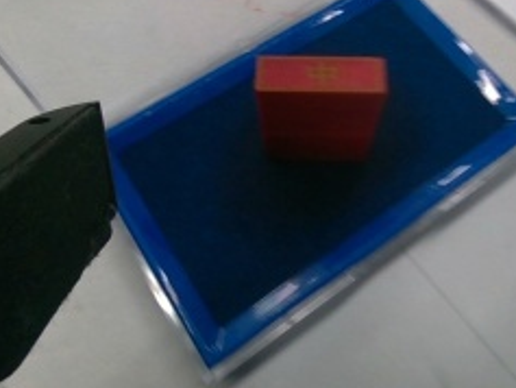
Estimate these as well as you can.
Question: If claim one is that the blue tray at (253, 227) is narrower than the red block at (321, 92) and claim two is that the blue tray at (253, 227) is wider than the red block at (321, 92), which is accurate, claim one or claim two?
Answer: claim two

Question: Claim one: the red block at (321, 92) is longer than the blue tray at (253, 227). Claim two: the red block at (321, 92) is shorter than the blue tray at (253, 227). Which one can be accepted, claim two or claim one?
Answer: claim two

